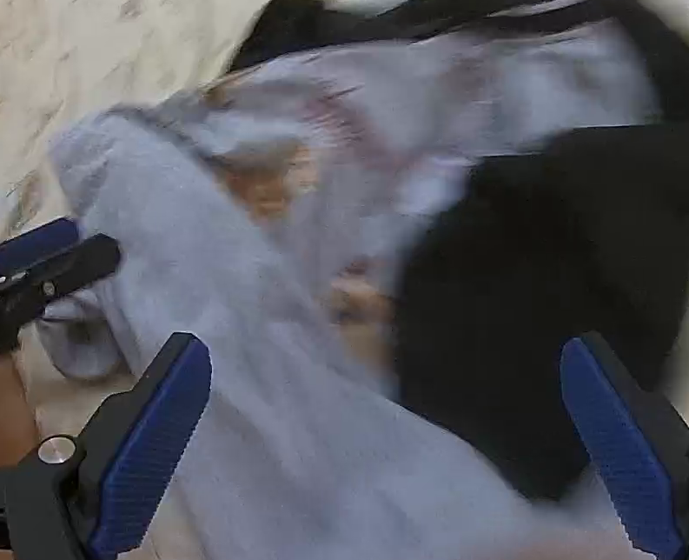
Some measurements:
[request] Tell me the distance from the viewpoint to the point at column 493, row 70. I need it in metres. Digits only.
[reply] 0.290
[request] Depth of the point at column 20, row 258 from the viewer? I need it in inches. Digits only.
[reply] 9.0
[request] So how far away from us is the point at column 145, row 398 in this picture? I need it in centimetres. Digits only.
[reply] 8.9
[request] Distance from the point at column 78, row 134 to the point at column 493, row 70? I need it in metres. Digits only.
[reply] 0.247
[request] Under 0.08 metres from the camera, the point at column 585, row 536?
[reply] No.
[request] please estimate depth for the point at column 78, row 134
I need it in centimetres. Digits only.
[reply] 27.8
